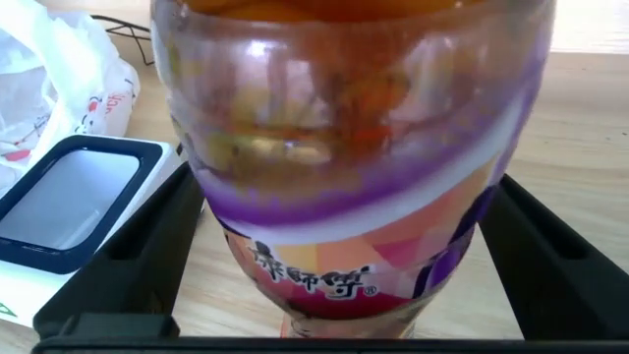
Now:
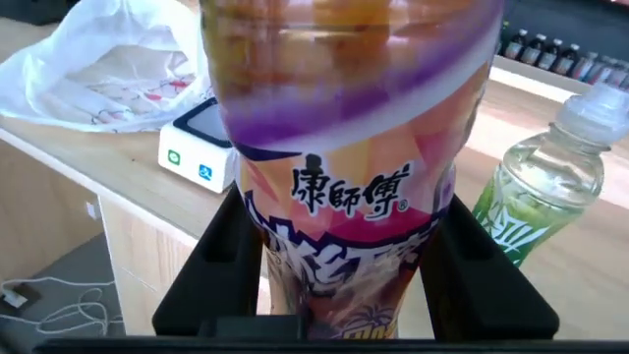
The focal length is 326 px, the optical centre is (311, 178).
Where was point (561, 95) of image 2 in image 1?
out of view
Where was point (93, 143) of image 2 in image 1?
out of view
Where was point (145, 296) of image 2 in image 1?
out of view
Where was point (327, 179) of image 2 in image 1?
moved
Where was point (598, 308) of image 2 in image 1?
out of view
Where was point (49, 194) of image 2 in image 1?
hidden
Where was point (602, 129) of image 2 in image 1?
out of view
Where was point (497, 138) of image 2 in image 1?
[592, 18]
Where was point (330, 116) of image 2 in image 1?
moved
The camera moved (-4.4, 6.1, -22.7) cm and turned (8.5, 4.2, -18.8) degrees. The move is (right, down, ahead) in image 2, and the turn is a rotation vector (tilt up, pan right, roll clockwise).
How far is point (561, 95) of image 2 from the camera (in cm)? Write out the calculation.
Match in image 1: out of view, so can't triangulate
Depth by eye ≈ 48.0 cm
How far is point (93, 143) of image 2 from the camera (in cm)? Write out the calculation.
Match in image 1: out of view, so can't triangulate
Depth by eye ≈ 42.3 cm
